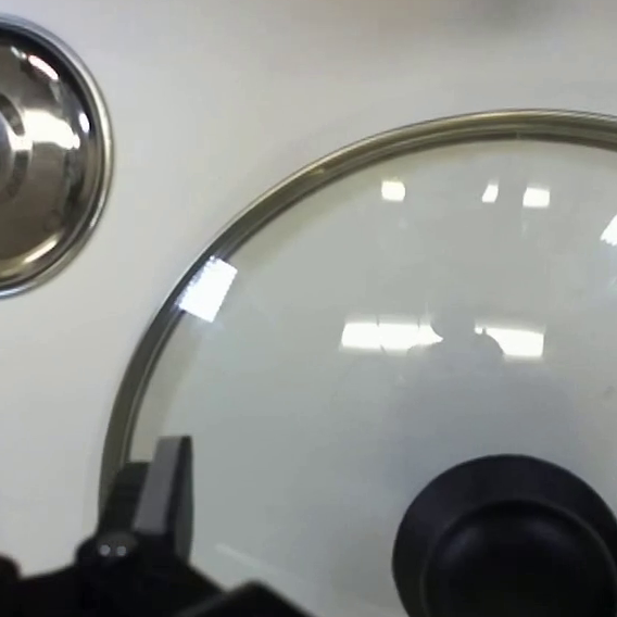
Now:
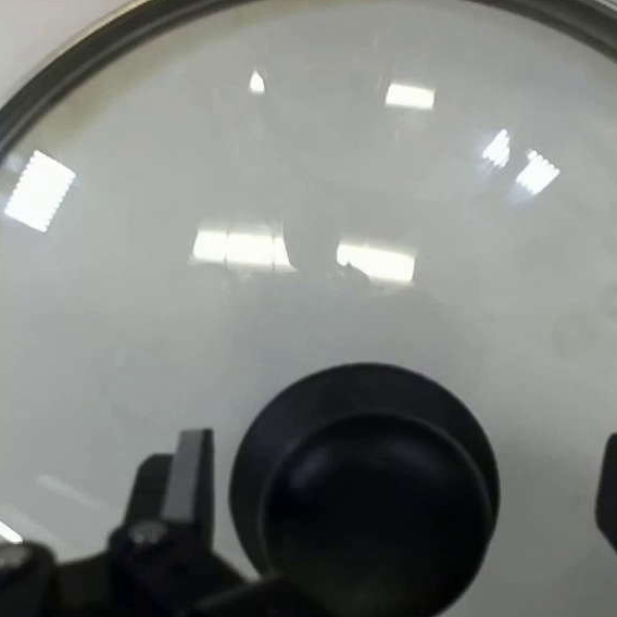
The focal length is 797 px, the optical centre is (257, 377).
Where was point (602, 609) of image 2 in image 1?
out of view
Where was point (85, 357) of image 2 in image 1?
[305, 385]
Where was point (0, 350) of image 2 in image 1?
[235, 381]
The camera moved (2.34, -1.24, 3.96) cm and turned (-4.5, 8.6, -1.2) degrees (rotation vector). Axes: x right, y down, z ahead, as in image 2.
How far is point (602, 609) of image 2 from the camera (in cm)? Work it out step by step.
Same point in image 1: out of view, so can't triangulate
Depth ≈ 21.9 cm
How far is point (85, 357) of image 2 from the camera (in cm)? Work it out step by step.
Same point in image 1: (305, 385)
Lens distortion: small
Corrected for the turn = (305, 385) rotated by (4.5, -8.6, 1.2) degrees = (186, 322)
Shift in x = 186 - 85 = 101 px
Pixels from centre = 186 - 257 = -71 px
Depth = (focal length · move right - pixels from centre · move ahead) / shift = (797 · 2.34 - (-71) · 3.96) / 101 = (1864.98 - (-281.16)) / 101 = 2146.14 / 101 = 21.2 cm
